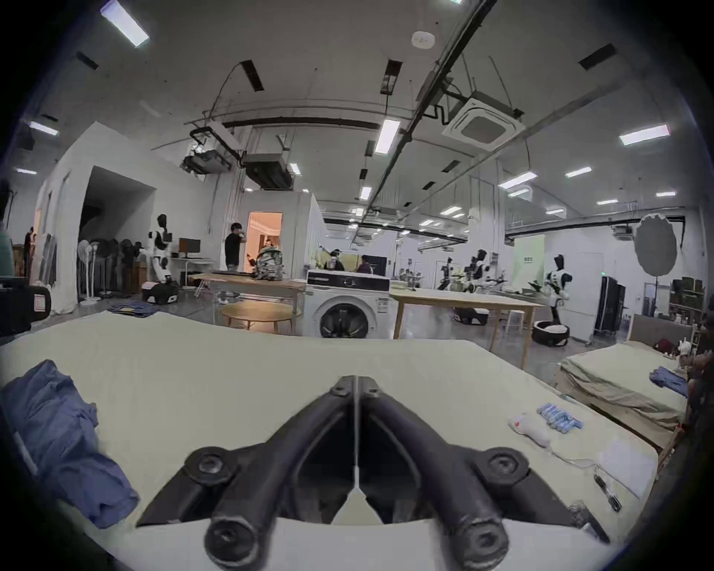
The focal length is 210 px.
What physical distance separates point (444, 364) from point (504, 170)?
322.56 inches

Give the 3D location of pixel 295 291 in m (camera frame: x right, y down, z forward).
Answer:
(-0.441, 0.043, 1.477)

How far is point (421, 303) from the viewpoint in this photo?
58.94 inches

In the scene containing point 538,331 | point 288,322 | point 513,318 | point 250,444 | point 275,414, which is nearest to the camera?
point 250,444

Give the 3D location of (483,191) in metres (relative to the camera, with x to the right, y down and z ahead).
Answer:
(4.092, -3.046, 5.627)

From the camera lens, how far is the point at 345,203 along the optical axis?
7977 mm

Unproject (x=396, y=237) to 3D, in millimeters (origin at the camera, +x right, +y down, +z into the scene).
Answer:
(1550, -1854, 7944)

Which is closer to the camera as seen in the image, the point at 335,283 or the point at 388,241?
the point at 335,283

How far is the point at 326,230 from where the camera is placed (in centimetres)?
800.4

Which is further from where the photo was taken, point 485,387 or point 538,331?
point 538,331

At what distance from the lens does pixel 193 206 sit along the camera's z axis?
4.359 m

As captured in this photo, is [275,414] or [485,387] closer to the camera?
[275,414]

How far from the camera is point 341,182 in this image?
772.8 cm

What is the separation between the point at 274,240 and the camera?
20.683ft

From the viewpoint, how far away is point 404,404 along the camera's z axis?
48.4 centimetres

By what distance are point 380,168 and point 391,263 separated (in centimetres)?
377.4

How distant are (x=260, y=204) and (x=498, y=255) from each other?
7.613 meters

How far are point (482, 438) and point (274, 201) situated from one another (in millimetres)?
6846

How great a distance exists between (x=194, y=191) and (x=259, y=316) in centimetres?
534.7

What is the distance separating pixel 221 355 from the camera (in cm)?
60.1

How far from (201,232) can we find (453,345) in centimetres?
658.4

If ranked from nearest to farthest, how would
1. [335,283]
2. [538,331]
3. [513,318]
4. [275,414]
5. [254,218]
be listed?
[275,414], [335,283], [538,331], [513,318], [254,218]

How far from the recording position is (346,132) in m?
5.393
